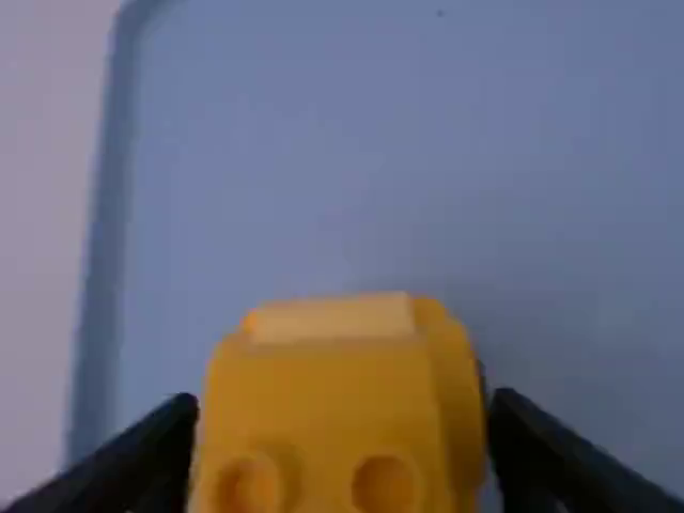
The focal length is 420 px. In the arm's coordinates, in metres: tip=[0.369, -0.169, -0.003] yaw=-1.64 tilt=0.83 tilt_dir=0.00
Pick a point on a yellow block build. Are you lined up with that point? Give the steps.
Yellow block build: pixel (330, 386)
Spot straight below the gripper: (346, 415)
Offset right in the picture ≈ 0.000 m
Offset up in the picture ≈ 0.004 m
Picture right, in the arm's axes = (cos(yaw), sin(yaw)) = (cos(-1.64), sin(-1.64)) = (-0.069, -0.998)
Picture up, in the arm's axes = (-sin(yaw), cos(yaw)) = (0.998, -0.069)
Move = offset right × picture right + offset up × picture up = 0.000 × (-0.069, -0.998) + 0.004 × (0.998, -0.069) = (0.004, 0.000) m
Target = tip + move = (0.369, -0.169) + (0.004, 0.000) = (0.373, -0.169) m
Distance to move = √(0.004² + 0.000²) = 0.004 m
Lined up (within 0.02 m)? 0.004 < 0.02, so yes
